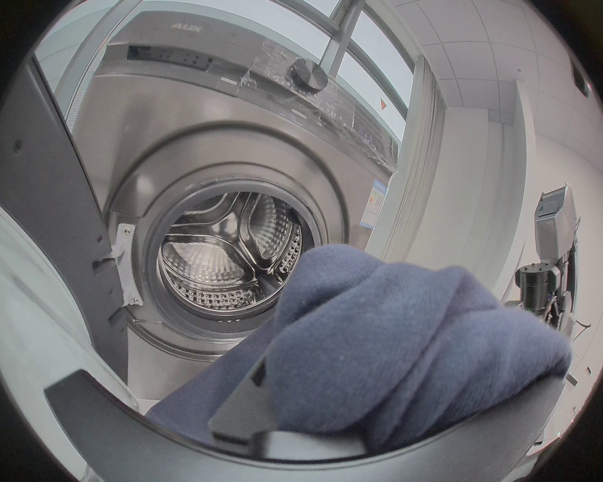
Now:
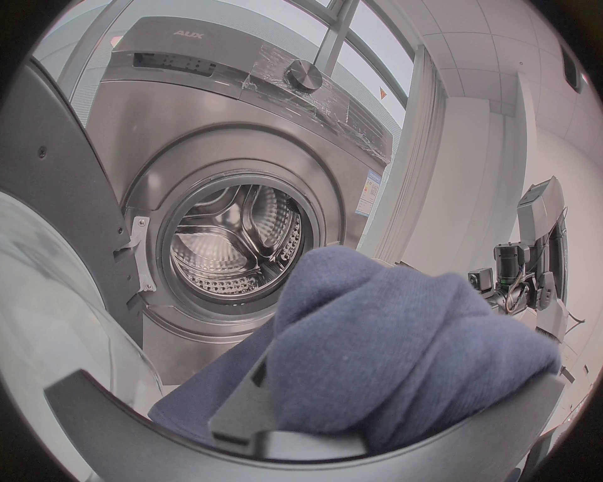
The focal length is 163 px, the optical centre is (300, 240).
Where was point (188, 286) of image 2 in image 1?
[178, 300]
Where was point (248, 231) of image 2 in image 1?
[245, 241]
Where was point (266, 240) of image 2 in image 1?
[264, 252]
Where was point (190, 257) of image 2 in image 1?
[185, 267]
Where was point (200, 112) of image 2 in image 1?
[194, 109]
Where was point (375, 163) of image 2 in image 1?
[381, 171]
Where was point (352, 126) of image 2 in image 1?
[358, 132]
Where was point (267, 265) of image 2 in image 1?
[265, 278]
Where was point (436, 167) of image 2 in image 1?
[436, 177]
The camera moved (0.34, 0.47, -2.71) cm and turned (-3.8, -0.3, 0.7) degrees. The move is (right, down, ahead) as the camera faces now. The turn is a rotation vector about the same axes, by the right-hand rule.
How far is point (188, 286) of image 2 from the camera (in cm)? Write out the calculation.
Match in image 1: (178, 300)
Lens distortion: too large to triangulate
Depth by eye ≈ 30.0 cm
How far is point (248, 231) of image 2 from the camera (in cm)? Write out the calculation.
Match in image 1: (245, 241)
Lens distortion: small
Without the rotation = (245, 241) rotated by (3.8, 0.3, -0.7) degrees = (246, 231)
Shift in x = 246 - 248 = -2 px, too small to triangulate
Depth by eye ≈ 57.1 cm
